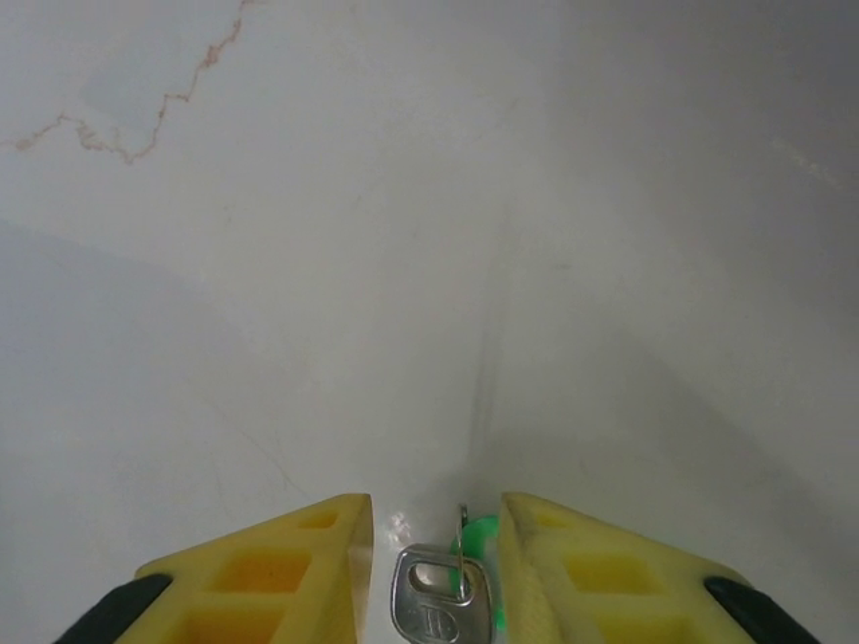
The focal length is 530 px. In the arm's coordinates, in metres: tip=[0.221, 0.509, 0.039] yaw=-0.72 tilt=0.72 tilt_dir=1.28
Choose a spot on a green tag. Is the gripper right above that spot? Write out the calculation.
Green tag: at (481, 544)
Spot straight below the gripper: (472, 492)
Gap right in the image ≈ 0.003 m
Gap up in the image ≈ -0.011 m
Image right, in the arm's axes = (cos(yaw), sin(yaw)) = (cos(-0.72), sin(-0.72)) = (0.752, -0.659)
Image up, in the arm's axes = (-sin(yaw), cos(yaw)) = (0.659, 0.752)
Move = gap right × image right + gap up × image up = 0.003 × (0.752, -0.659) + (-0.011) × (0.659, 0.752) = (-0.005, -0.010) m
New position = tip + move = (0.221, 0.509) + (-0.005, -0.010) = (0.216, 0.499) m
Length of the move = √((-0.005)² + (-0.010)²) = 0.011 m
Lined up (within 0.02 m)? 0.011 < 0.02, so yes
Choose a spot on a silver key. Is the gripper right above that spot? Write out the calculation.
Silver key: at (432, 604)
Spot straight below the gripper: (472, 492)
Gap right in the image ≈ -0.009 m
Gap up in the image ≈ -0.025 m
Image right, in the arm's axes = (cos(yaw), sin(yaw)) = (cos(-0.72), sin(-0.72)) = (0.752, -0.659)
Image up, in the arm's axes = (-sin(yaw), cos(yaw)) = (0.659, 0.752)
Move = gap right × image right + gap up × image up = -0.009 × (0.752, -0.659) + (-0.025) × (0.659, 0.752) = (-0.023, -0.013) m
New position = tip + move = (0.221, 0.509) + (-0.023, -0.013) = (0.198, 0.496) m
Length of the move = √((-0.023)² + (-0.013)²) = 0.026 m
Lined up (within 0.02 m)? 0.026 ≥ 0.02, so no
